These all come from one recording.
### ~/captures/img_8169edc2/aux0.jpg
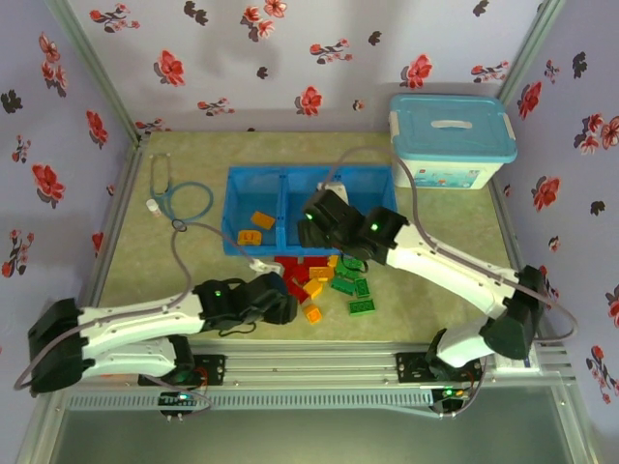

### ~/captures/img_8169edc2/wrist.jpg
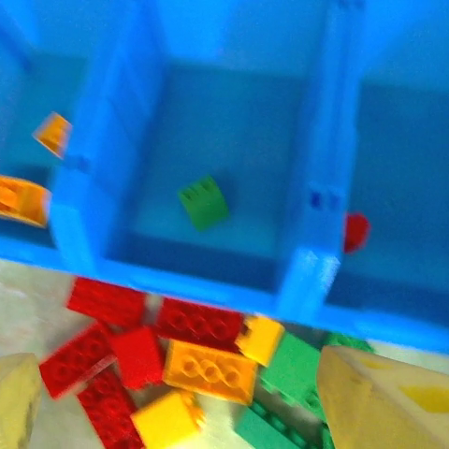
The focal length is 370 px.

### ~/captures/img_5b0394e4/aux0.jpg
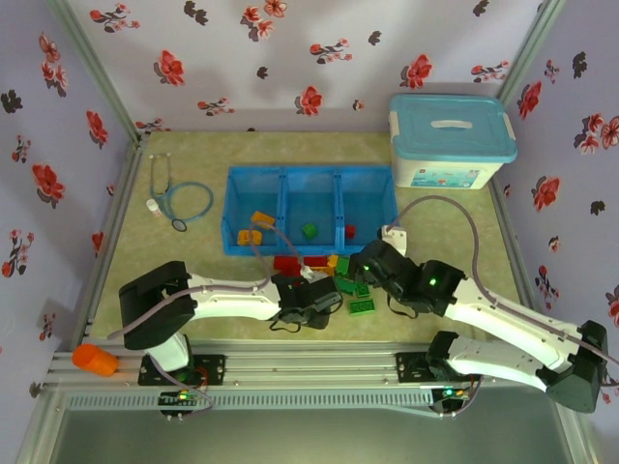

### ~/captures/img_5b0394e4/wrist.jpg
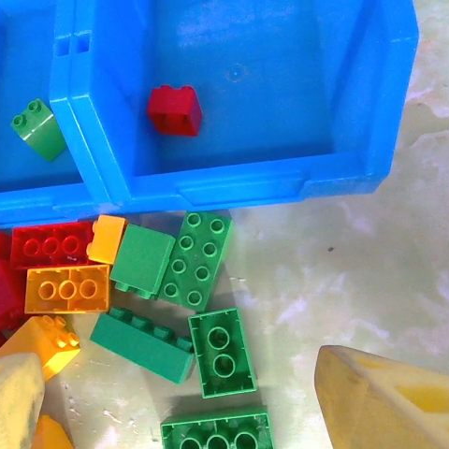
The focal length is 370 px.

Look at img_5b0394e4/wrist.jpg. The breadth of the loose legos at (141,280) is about 34 millimetres.
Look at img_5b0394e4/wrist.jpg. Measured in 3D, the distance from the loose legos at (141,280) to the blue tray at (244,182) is 87 millimetres.
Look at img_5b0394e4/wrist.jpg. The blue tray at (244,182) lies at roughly 205 millimetres from the camera.
